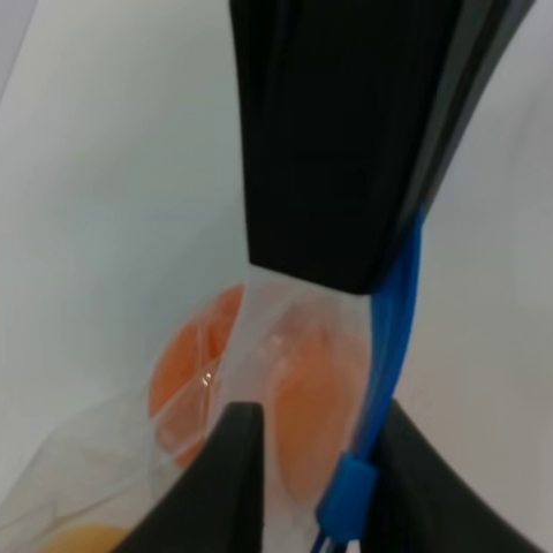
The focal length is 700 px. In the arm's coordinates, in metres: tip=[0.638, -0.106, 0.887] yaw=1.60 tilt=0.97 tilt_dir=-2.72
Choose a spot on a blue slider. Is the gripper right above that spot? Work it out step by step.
Blue slider: pixel (346, 492)
Where the gripper would land: (470, 520)
Gap right in the image ≈ 0.011 m (measured in the arm's xy plane; from this camera angle, the point appears left of the landing spot)
Gap up in the image ≈ -0.009 m (measured in the arm's xy plane; from this camera angle, the point appears above the landing spot)
Image right, in the arm's axes = (cos(yaw), sin(yaw)) = (cos(1.60), sin(1.60)) = (-0.029, 1.000)
Image up, in the arm's axes = (-sin(yaw), cos(yaw)) = (-1.000, -0.029)
Move = gap right · image right + gap up · image up = 0.011 · (-0.029, 1.000) + (-0.009) · (-1.000, -0.029) = (0.009, 0.011) m
Target = tip + move = (0.638, -0.106) + (0.009, 0.011) = (0.647, -0.095) m
Length of the move = √(0.009² + 0.011²) = 0.014 m
Lined up (within 0.02 m)? 0.014 < 0.02, so yes
